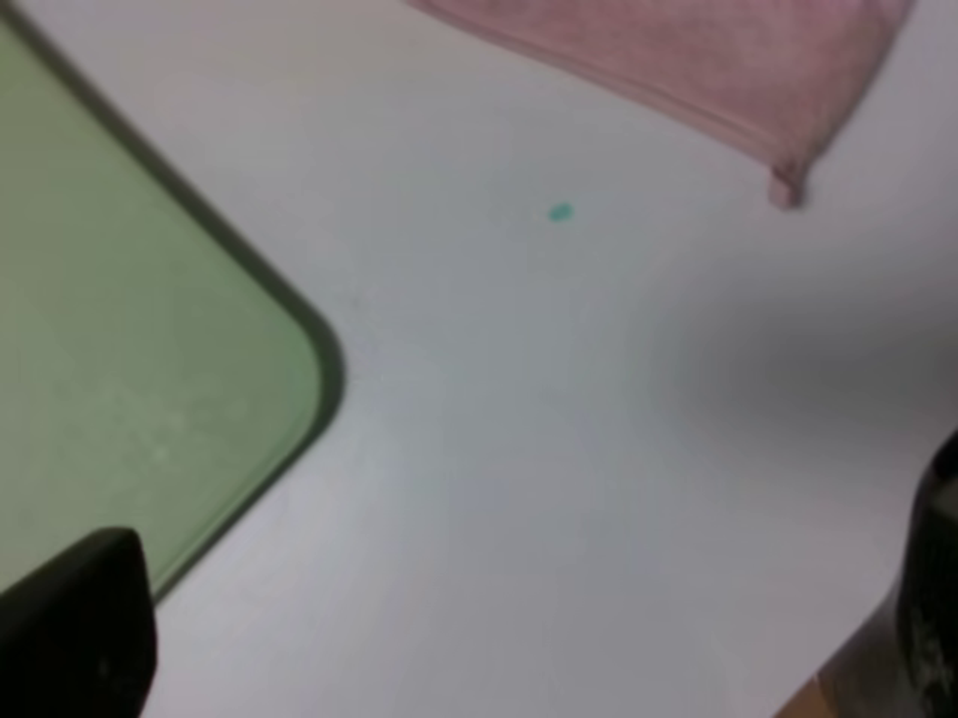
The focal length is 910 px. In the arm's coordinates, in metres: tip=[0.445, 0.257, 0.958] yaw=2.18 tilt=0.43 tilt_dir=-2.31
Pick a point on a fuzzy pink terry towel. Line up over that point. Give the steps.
Fuzzy pink terry towel: at (767, 75)
Going straight down, the gripper lands at: (549, 452)
Gap right in the image ≈ 0.078 m
Gap up in the image ≈ 0.135 m
Image right, in the arm's axes = (cos(yaw), sin(yaw)) = (cos(2.18), sin(2.18)) = (-0.572, 0.820)
Image up, in the arm's axes = (-sin(yaw), cos(yaw)) = (-0.820, -0.572)
Move = gap right × image right + gap up × image up = 0.078 × (-0.572, 0.820) + 0.135 × (-0.820, -0.572) = (-0.155, -0.013) m
Goal = tip + move = (0.445, 0.257) + (-0.155, -0.013) = (0.290, 0.244) m
Length of the move = √((-0.155)² + (-0.013)²) = 0.156 m
Lined up already (within 0.02 m)? 0.156 ≥ 0.02, so no
